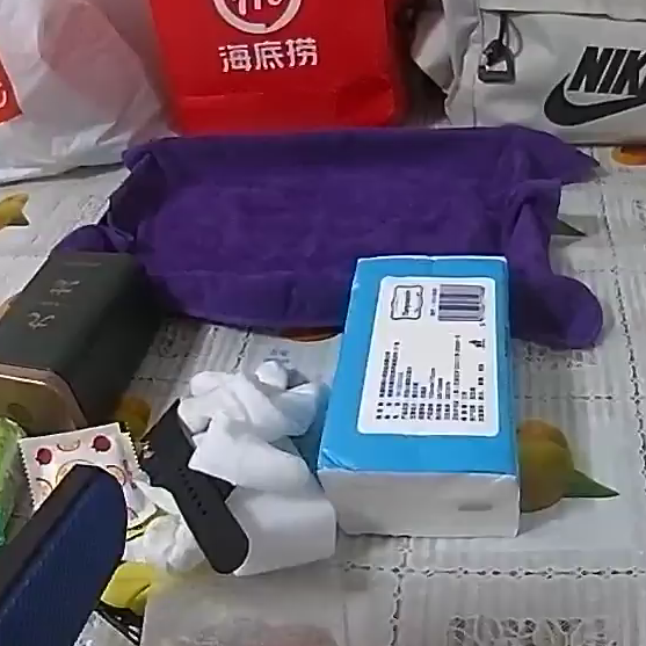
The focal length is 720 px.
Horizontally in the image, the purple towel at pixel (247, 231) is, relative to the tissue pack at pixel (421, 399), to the left.
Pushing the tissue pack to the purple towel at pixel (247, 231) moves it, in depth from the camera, farther
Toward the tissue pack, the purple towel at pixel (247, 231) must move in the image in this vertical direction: down.
